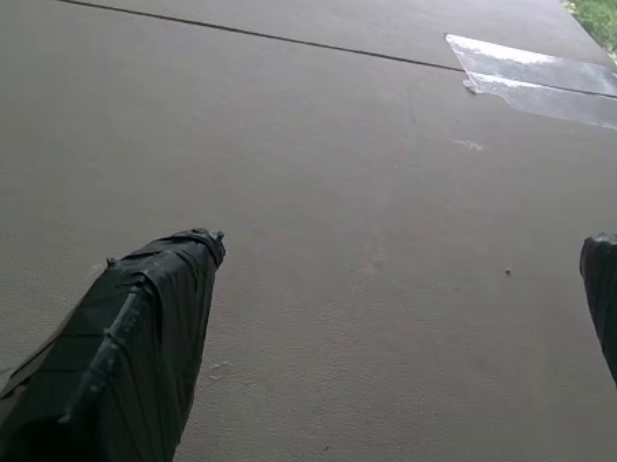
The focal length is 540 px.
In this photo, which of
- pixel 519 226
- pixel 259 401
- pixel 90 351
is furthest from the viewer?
pixel 519 226

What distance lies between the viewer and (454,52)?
30.9 cm

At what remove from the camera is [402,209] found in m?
0.197

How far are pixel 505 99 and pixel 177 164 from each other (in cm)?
18.5

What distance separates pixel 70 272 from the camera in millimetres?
150

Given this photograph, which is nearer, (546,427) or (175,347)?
(175,347)

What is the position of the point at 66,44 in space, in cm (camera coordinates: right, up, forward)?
(-10.2, 7.9, 22.9)

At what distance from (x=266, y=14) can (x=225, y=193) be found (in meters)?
0.149

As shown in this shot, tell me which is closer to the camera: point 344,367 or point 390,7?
point 344,367

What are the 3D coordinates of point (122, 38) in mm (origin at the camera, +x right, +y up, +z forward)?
(-82, 85, 240)

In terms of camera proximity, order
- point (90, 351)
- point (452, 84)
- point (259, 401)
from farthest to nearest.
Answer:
point (452, 84)
point (259, 401)
point (90, 351)

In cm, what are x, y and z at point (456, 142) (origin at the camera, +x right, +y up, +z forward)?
(6.7, 4.0, 23.9)

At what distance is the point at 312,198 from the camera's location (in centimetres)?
19.0

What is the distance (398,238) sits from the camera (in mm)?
185

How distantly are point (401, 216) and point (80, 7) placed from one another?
0.594 ft

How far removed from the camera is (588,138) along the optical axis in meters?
0.273

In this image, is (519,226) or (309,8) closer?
(519,226)

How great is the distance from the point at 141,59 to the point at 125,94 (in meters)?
0.028

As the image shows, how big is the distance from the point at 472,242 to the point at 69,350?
155 mm

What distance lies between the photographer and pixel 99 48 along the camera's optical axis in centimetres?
23.1

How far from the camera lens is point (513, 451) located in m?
0.136

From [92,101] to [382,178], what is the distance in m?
0.114

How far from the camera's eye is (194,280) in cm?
9.0
